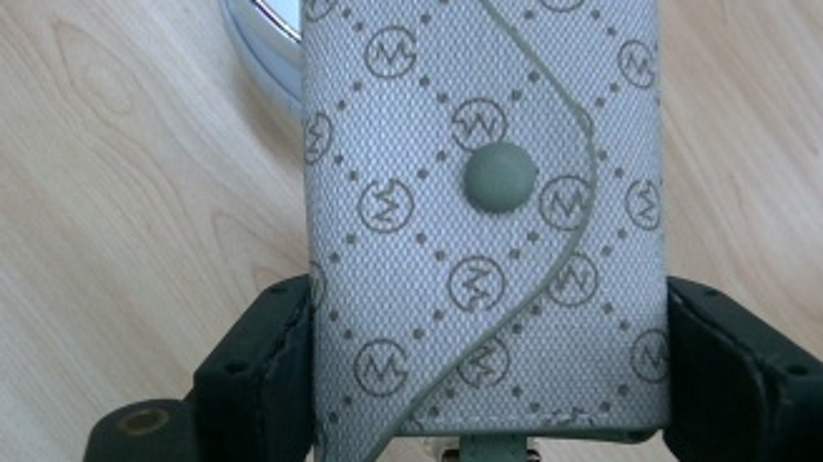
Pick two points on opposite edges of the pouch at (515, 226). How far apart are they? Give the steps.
True size ≈ 5.4 cm
Edges: (309, 232), (660, 222)
Apparent size = √((660 - 309)² + (232 - 222)²) = 351 px
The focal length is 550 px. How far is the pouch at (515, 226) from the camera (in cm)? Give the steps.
Distance from the camera = focal length × true size / apparent size = 550 × 5.4 / 351 = 8.5 cm
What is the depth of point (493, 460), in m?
0.09
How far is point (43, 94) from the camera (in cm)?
21.5
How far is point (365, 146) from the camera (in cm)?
8.1
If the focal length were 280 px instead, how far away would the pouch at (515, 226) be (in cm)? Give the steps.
Distance from the camera = focal length × true size / apparent size = 280 × 5.4 / 351 = 4.3 cm
